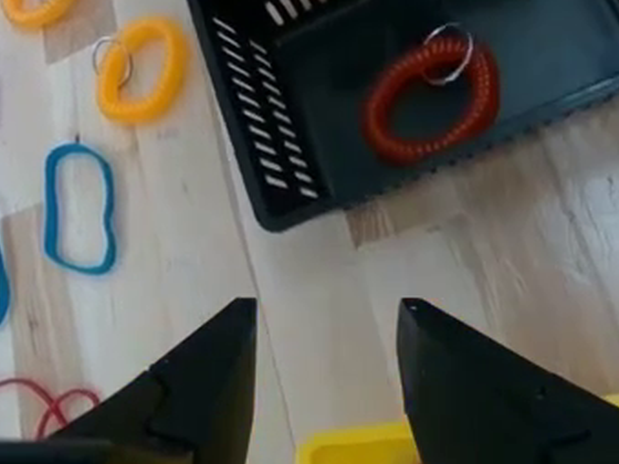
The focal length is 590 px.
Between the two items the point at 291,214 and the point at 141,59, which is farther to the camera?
the point at 141,59

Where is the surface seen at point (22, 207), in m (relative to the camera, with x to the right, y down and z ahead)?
(-0.148, -0.013, 0.296)

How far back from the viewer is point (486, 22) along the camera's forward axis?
9.27 inches

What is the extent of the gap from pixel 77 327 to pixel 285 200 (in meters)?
0.127

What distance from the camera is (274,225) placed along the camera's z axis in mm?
205

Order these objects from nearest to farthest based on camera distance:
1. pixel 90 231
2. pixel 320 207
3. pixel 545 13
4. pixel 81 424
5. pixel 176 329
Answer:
1. pixel 81 424
2. pixel 320 207
3. pixel 545 13
4. pixel 176 329
5. pixel 90 231

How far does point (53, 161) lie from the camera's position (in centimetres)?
29.3

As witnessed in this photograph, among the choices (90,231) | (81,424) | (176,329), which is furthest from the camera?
(90,231)

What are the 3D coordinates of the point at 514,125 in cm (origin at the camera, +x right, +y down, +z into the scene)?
(6.3, -3.3, 18.8)

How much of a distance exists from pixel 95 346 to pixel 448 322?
0.704 ft

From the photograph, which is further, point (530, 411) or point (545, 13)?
point (545, 13)

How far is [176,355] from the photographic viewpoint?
78 millimetres

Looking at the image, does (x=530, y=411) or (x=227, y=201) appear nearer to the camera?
(x=530, y=411)

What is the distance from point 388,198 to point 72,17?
20.2cm

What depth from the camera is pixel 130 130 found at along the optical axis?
28.3 cm

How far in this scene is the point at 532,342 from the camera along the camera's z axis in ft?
0.696

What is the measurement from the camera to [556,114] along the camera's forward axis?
0.607ft

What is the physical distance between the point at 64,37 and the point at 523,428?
1.031 ft

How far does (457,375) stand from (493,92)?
0.172m

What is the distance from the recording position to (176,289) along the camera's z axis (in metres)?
0.260

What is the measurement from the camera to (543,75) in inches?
8.87

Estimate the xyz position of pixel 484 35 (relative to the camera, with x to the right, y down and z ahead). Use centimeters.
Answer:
(6.8, -7.7, 23.5)

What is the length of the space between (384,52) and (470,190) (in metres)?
0.069
